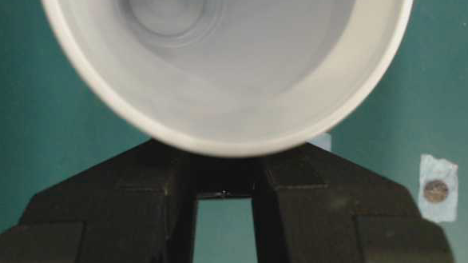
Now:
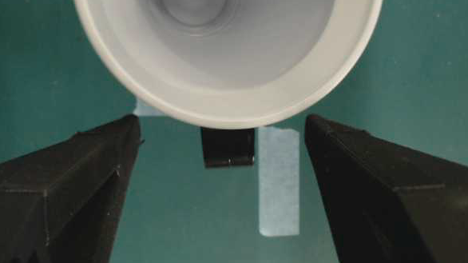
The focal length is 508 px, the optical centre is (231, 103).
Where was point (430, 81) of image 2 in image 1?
[457, 86]
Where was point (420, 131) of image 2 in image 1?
[449, 135]
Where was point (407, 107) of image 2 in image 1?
[436, 112]
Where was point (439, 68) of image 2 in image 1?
[466, 73]
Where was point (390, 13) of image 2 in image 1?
[418, 22]
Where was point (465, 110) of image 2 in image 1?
out of view
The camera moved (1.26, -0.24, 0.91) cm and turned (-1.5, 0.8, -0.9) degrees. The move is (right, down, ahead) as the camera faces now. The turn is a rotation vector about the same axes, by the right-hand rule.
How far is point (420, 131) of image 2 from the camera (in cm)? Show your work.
Same point in image 1: (449, 135)
Lens distortion: small
Corrected for the turn = (449, 135) rotated by (1.5, -0.8, 0.9) degrees = (440, 125)
Shift in x = 440 - 420 = 20 px
Pixels from centre = 440 - 231 = 209 px
Depth = (focal length · move right - pixels from centre · move ahead) / shift = (508 · 1.26 - 209 · 0.91) / 20 = (640.08 - 190.19) / 20 = 449.89 / 20 = 22.5 cm
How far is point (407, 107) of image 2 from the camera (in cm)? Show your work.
Same point in image 1: (436, 112)
Lens distortion: small
Corrected for the turn = (436, 112) rotated by (1.5, -0.8, 0.9) degrees = (428, 102)
Shift in x = 428 - 407 = 21 px
Pixels from centre = 428 - 231 = 197 px
Depth = (focal length · move right - pixels from centre · move ahead) / shift = (508 · 1.26 - 197 · 0.91) / 21 = (640.08 - 179.27) / 21 = 460.81 / 21 = 21.9 cm
